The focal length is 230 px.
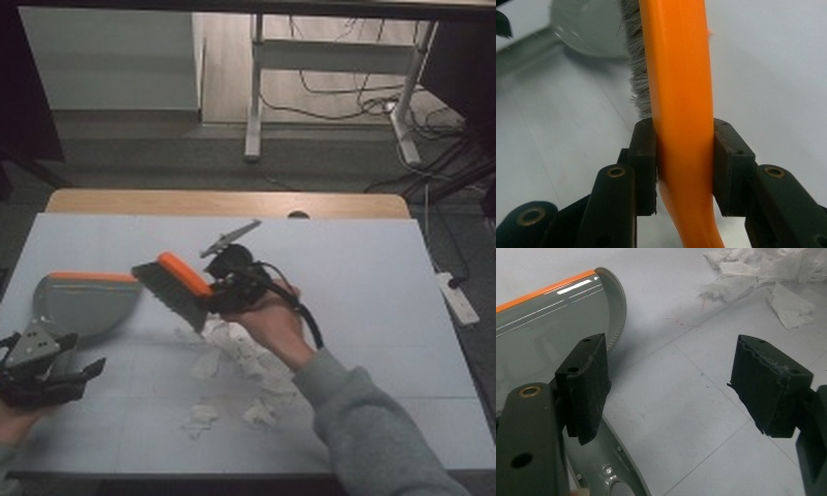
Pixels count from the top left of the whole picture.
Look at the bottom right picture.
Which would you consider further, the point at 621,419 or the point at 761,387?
the point at 621,419

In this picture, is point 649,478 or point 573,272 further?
point 573,272

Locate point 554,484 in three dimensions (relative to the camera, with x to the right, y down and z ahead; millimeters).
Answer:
(-23, 24, 47)

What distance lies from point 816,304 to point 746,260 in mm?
93

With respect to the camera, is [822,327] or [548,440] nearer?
[548,440]

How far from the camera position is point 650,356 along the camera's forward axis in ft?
0.642

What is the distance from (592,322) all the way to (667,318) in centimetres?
7.2

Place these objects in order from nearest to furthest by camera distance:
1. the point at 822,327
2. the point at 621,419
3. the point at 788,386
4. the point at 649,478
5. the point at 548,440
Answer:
the point at 548,440 < the point at 788,386 < the point at 649,478 < the point at 621,419 < the point at 822,327

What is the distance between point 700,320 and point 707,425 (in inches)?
4.07

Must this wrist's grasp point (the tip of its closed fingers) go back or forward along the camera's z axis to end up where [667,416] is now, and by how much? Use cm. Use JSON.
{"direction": "forward", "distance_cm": 5.9}

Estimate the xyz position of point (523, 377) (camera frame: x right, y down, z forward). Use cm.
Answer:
(-11.5, 0.5, 18.3)

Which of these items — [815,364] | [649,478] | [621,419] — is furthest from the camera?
[815,364]

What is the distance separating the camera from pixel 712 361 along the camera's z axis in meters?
0.193

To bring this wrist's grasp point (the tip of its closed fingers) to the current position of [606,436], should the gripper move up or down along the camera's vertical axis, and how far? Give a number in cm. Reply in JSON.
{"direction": "down", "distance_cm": 3.9}

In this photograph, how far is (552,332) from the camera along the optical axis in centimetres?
20.9

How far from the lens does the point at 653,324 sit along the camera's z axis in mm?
215

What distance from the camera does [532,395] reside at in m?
0.073

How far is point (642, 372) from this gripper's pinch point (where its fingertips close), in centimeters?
8.1

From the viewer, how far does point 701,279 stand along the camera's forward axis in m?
0.250

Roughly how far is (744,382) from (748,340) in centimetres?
2.0

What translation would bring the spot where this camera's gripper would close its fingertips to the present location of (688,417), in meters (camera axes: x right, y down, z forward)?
(0.017, 0.039, 0.058)

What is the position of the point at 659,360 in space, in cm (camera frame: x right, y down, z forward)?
(-0.1, -1.0, 19.3)

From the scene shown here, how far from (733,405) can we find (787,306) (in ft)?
0.416

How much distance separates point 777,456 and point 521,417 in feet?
0.505

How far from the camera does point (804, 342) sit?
20.3cm

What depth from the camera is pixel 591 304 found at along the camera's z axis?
22.7 centimetres

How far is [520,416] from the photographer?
6.4cm
